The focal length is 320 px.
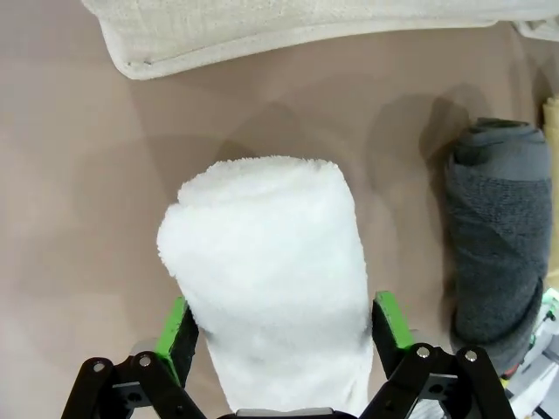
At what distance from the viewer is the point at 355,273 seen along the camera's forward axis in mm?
121

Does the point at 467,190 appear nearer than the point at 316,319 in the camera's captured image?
No

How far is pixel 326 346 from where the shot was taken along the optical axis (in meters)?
0.125

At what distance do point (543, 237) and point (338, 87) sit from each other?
0.165m

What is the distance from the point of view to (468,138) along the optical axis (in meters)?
0.166

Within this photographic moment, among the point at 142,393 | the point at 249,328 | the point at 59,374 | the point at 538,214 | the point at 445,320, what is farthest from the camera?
the point at 445,320

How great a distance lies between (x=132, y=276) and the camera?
0.170 m

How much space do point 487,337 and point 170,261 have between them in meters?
0.224

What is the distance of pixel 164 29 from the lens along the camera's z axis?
0.289ft

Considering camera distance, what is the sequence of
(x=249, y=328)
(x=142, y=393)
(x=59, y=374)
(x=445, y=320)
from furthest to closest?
(x=445, y=320), (x=59, y=374), (x=249, y=328), (x=142, y=393)

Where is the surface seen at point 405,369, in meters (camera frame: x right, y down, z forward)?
(0.039, 0.048, 0.084)

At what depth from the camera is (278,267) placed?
0.358ft

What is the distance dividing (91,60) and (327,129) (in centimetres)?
13.9

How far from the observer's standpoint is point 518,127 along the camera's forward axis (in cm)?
15.1

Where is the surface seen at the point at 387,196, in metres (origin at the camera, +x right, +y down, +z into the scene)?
(0.071, -0.012, 0.198)

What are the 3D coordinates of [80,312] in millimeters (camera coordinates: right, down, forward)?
(-125, 61, 166)

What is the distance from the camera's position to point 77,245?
6.16 inches

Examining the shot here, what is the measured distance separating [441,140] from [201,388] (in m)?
0.248

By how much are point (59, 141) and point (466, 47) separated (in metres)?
0.279

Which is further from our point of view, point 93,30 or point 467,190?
point 467,190

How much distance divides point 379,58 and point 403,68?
1.9 centimetres

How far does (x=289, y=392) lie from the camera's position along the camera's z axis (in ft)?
0.433
